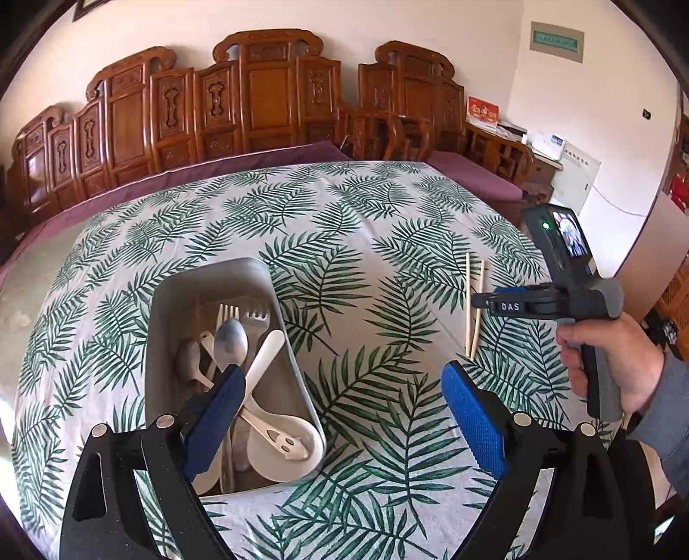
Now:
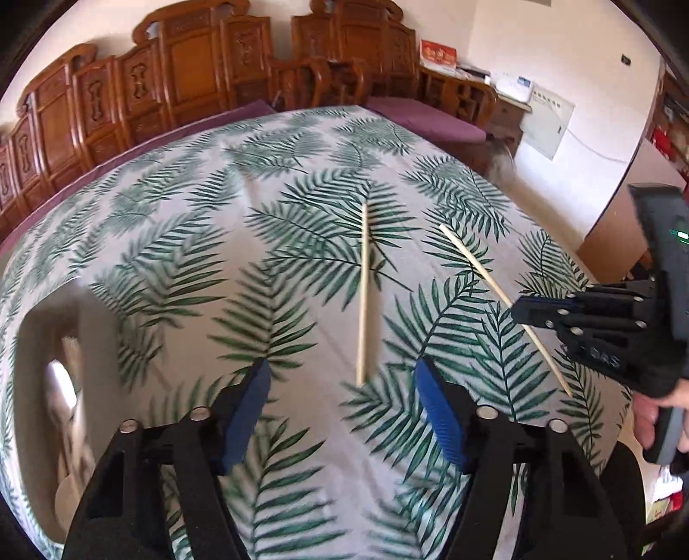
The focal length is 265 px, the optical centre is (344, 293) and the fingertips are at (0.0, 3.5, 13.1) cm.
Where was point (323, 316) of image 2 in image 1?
[439, 315]
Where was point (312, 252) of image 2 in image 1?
[425, 276]
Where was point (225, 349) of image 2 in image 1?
[380, 329]
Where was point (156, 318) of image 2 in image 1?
[315, 305]
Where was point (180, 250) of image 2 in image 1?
[324, 259]
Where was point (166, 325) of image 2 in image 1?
[325, 310]
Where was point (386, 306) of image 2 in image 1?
[476, 314]
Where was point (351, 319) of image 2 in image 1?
[456, 319]
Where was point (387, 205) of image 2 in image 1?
[465, 251]
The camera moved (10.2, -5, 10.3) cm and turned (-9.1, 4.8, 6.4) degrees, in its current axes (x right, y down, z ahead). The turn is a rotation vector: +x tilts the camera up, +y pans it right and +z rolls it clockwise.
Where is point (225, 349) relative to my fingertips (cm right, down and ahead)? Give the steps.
Match in image 1: (380, 329)
Lens distortion: too large to triangulate
Estimated depth ~ 17.6 cm
Right of the camera ~ -8.7 cm
Down from the camera ~ 4.1 cm
From the fingertips = (right, down, depth) - fingertips = (-8.7, 4.1, 17.6) - (0.0, 3.5, 13.1) = (-8.7, 0.6, 4.5) cm
Between the fingers? no
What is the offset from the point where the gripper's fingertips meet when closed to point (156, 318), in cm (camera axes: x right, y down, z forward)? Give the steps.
Match in image 1: (315, 305)
Lens distortion: too large to triangulate
Estimated depth ~ 18.3 cm
Right of the camera ~ -15.9 cm
Down from the camera ~ 2.2 cm
From the fingertips = (right, down, depth) - fingertips = (-15.9, 2.2, 18.3) - (0.0, 3.5, 13.1) = (-15.9, -1.3, 5.2) cm
Between the fingers? no
